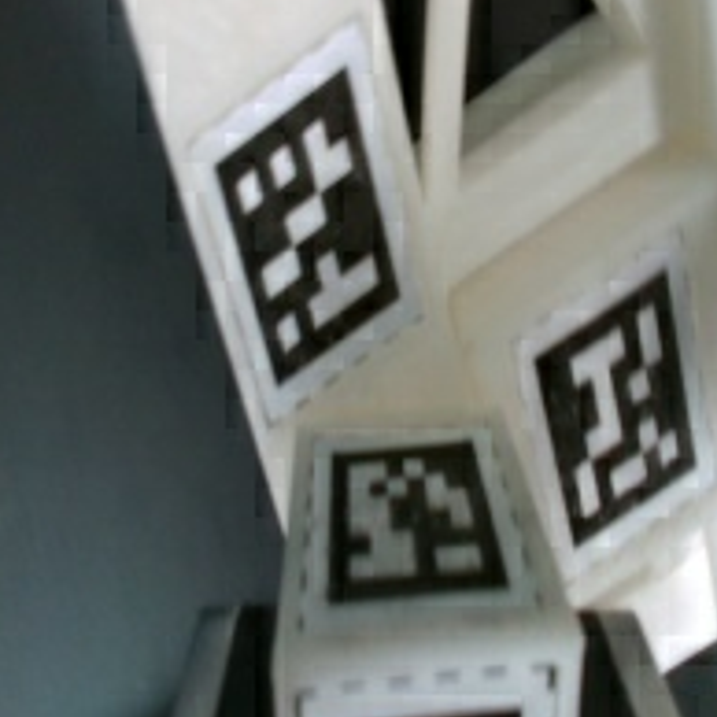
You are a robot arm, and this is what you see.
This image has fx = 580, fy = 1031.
Pixel column 86, row 552 appears at a camera distance of 20.7 cm.
Between pixel column 674, row 633 and pixel column 341, row 53, the distance is 16.3 cm.
A string stretched from pixel column 352, row 441 to pixel column 86, row 552 would measure 15.7 cm.
The range from the camera to pixel column 138, row 692 is 21.8 cm.
The camera is separated from pixel column 341, row 53 by 7.8 cm.
Seen from the camera, of pixel column 68, row 670 and pixel column 674, row 633 the further one is pixel column 68, row 670.
